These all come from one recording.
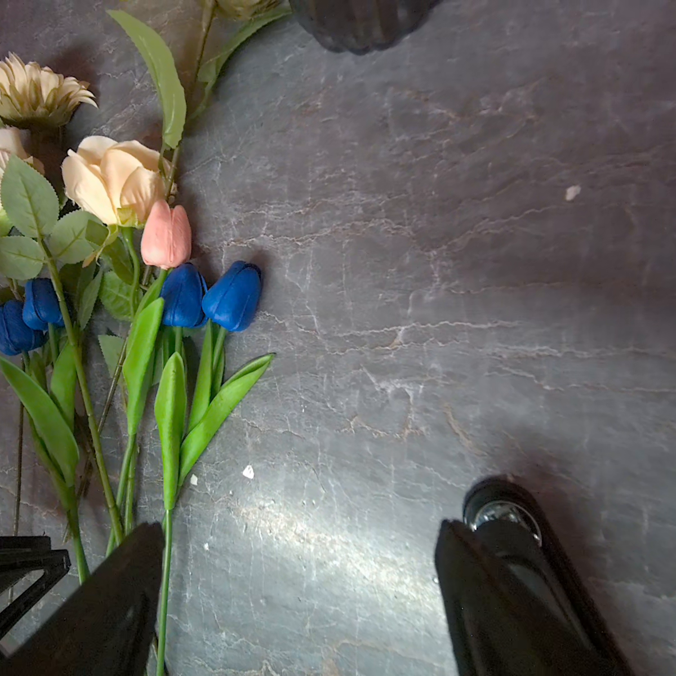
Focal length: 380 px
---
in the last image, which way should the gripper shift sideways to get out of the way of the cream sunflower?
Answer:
right
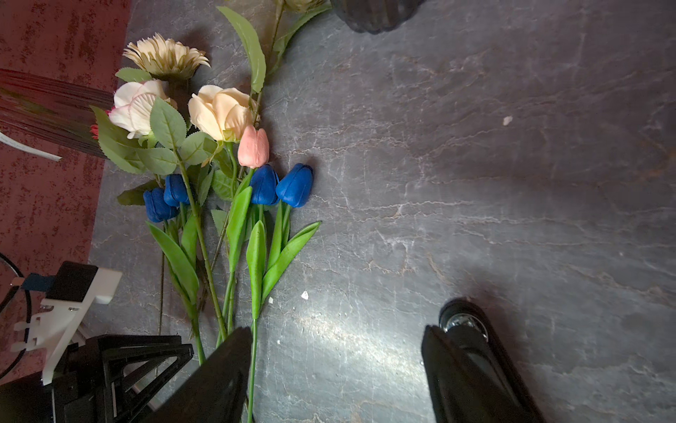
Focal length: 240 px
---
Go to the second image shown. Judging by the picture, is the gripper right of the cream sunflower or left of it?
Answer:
right
